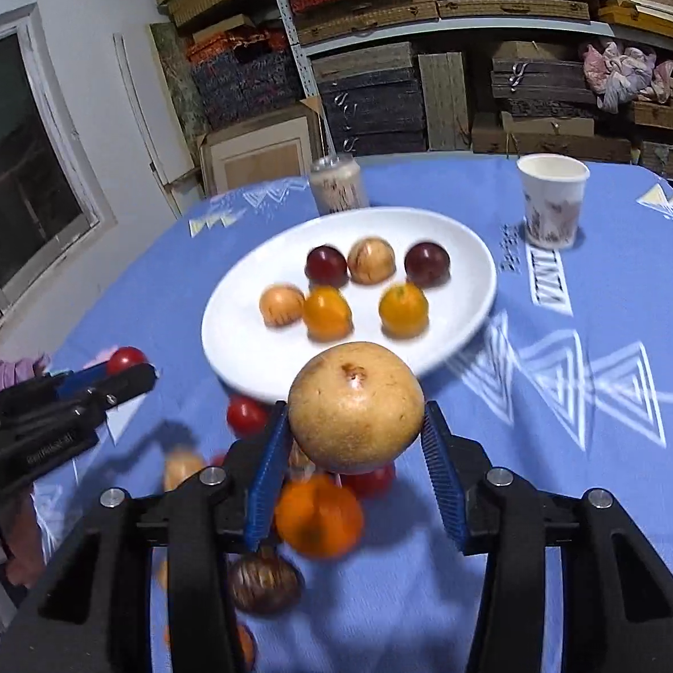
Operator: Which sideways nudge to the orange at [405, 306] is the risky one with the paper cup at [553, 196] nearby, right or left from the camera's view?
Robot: right
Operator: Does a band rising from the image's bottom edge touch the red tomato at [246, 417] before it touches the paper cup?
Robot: yes
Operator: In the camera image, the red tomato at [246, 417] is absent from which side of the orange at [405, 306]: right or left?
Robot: right
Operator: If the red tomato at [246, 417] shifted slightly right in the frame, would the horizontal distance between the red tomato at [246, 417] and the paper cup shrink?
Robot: yes
